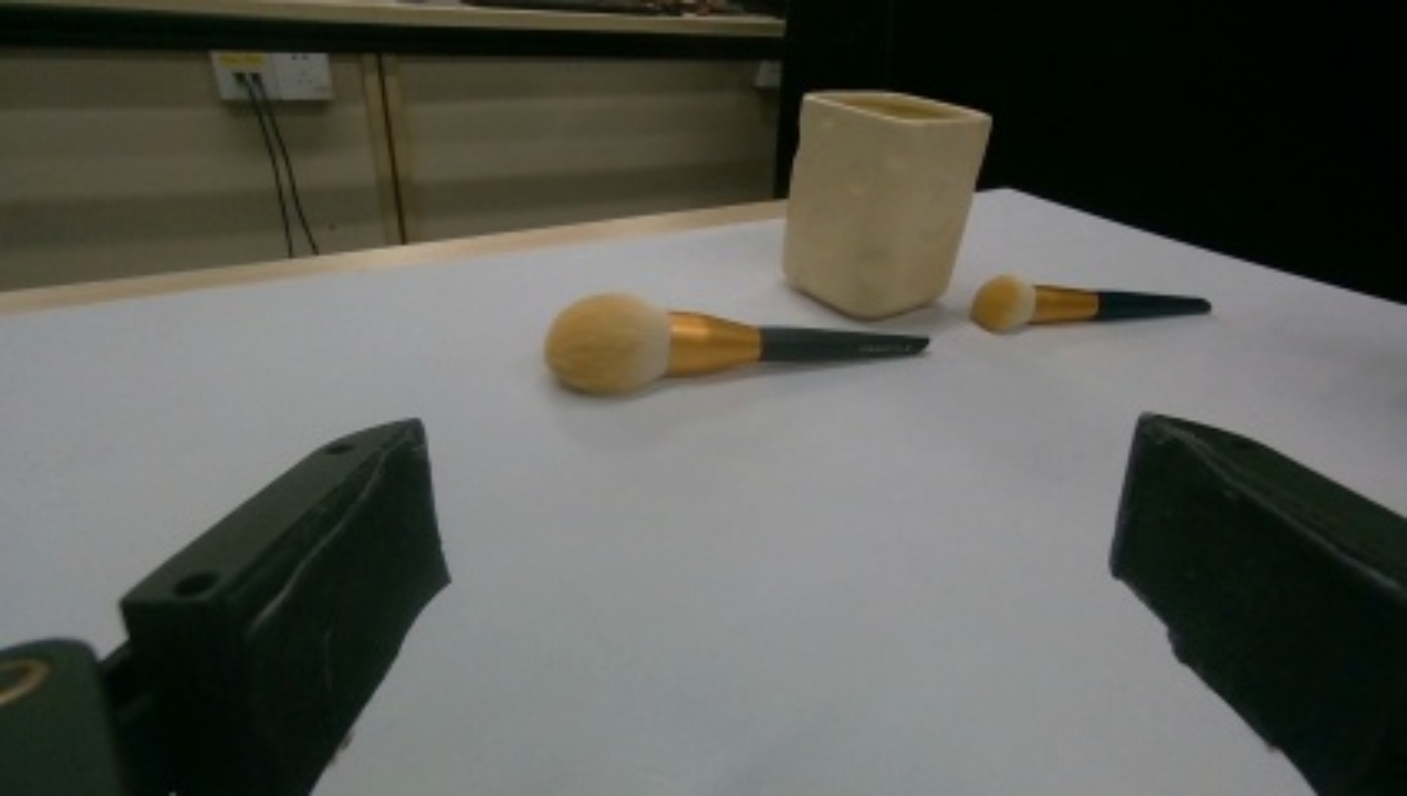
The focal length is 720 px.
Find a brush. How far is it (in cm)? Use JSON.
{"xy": [622, 339], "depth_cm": 30.2}
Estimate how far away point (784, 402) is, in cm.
32.1
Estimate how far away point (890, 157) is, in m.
0.352
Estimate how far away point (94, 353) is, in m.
0.309
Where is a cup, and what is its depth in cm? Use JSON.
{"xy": [890, 150], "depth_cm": 35.0}
